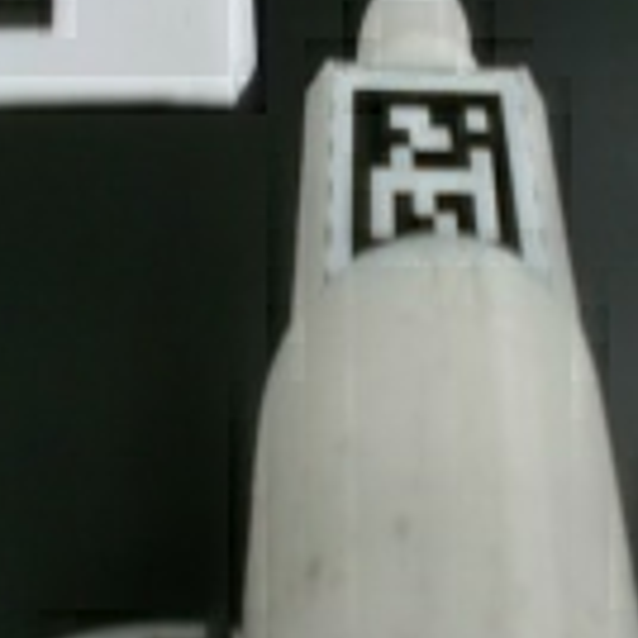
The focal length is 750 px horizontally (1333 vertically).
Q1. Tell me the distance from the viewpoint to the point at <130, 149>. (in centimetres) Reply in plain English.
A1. The point at <130, 149> sits 19 cm from the camera.

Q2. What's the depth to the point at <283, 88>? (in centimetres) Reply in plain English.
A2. Measured from the camera, the point at <283, 88> is 20 cm away.

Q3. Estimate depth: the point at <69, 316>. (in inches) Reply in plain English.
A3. The distance between the lens and the point at <69, 316> is 7 in.

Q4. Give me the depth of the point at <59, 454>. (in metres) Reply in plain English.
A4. The distance from the camera to the point at <59, 454> is 0.18 m.

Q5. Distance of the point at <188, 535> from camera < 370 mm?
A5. yes

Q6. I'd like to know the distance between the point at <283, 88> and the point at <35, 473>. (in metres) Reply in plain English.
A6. From the point at <283, 88> to the point at <35, 473> it is 0.08 m.

